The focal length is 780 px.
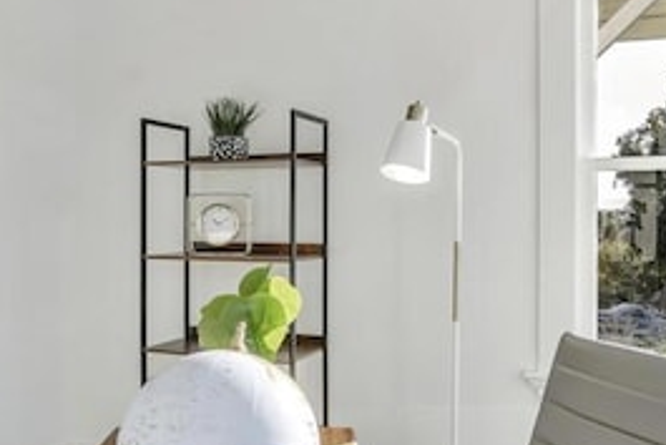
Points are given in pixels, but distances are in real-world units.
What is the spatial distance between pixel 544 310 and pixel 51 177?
2.13 m

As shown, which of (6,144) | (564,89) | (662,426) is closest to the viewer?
(662,426)

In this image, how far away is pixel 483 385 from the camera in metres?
2.77

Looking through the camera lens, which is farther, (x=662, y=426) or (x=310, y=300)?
(x=310, y=300)

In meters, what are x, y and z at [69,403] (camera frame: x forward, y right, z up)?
(3.51, -1.19, -0.81)

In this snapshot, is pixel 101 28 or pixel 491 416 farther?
pixel 101 28

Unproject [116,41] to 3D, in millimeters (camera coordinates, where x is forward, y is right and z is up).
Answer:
(3406, -949, 794)

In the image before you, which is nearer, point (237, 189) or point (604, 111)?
point (604, 111)

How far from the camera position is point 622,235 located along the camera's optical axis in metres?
2.66

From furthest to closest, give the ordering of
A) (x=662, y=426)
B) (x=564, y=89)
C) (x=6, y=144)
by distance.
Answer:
(x=6, y=144)
(x=564, y=89)
(x=662, y=426)

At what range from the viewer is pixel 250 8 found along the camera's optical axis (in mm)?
3122

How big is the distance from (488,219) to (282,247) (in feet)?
2.53

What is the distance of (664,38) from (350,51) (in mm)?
1086

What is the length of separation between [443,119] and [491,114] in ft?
0.56

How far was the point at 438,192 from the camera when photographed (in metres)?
2.82

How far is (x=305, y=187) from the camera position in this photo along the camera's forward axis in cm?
306

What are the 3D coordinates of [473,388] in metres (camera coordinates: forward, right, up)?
(2.78, 0.49, -0.58)

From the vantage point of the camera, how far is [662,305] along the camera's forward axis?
2611 millimetres

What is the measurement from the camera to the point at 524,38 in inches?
107

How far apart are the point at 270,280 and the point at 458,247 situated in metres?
1.10

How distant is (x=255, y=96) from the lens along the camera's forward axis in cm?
312

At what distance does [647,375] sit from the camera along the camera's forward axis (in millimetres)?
1448

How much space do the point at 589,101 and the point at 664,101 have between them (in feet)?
0.77
